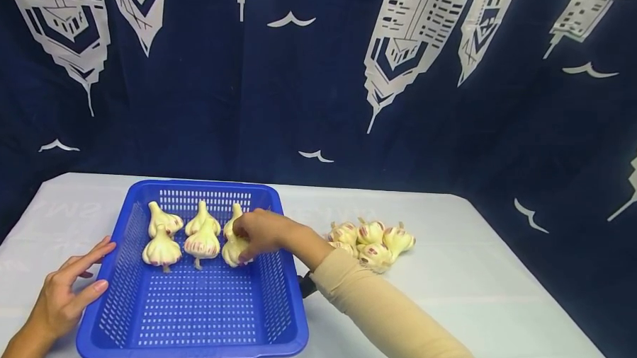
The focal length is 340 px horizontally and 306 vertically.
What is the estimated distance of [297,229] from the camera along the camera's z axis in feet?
1.528

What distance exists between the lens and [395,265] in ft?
2.222

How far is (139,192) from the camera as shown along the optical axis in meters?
0.541

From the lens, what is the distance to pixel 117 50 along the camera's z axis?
1.727ft

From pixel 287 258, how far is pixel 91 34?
51.3 cm

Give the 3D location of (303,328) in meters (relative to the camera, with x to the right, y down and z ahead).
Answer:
(-0.018, 0.204, 0.406)

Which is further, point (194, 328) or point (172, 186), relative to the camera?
point (172, 186)

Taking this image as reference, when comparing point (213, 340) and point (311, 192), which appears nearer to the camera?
point (213, 340)

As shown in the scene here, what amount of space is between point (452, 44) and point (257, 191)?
438 mm

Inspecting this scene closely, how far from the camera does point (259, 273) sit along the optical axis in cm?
56.5

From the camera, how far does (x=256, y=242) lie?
488 millimetres

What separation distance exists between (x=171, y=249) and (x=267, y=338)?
0.712 feet

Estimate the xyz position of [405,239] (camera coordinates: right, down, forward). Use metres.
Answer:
(0.165, 0.131, 0.685)

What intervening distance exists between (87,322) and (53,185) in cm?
47.5

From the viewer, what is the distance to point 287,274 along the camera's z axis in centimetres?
47.0

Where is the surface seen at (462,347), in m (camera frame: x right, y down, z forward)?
(0.143, 0.190, 0.359)

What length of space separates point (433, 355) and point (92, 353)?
0.350 metres

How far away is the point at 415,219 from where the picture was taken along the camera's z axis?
823mm

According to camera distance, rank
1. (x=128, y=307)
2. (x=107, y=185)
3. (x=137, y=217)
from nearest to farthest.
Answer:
(x=128, y=307)
(x=137, y=217)
(x=107, y=185)

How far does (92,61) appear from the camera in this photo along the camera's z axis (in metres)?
0.546

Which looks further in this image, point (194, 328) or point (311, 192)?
point (311, 192)

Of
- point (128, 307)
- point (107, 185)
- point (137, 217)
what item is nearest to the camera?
point (128, 307)

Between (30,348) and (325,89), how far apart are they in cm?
64.3
